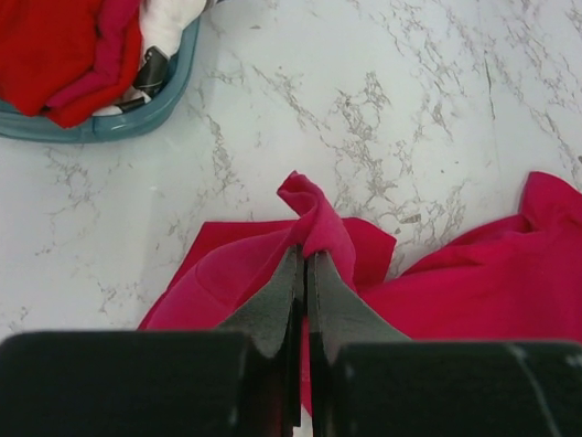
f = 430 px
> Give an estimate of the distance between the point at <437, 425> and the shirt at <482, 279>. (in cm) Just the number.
43.9
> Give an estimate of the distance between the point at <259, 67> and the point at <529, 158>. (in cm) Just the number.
34.1
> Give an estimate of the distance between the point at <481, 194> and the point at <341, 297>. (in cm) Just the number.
44.1
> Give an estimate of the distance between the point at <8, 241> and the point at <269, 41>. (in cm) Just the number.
35.1
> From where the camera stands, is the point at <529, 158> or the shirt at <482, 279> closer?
shirt at <482, 279>
